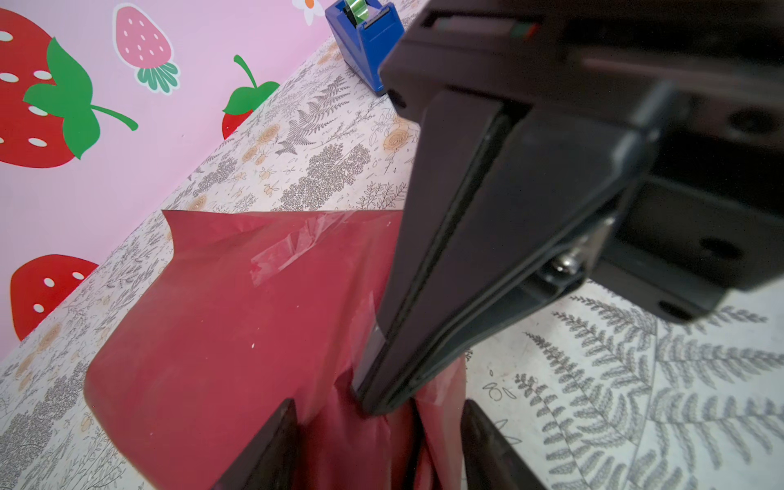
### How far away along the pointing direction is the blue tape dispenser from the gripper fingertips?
Approx. 0.305 m

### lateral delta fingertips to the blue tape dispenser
Left: 0.011 m

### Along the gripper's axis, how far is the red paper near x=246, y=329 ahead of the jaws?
Approx. 0.039 m

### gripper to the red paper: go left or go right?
Left

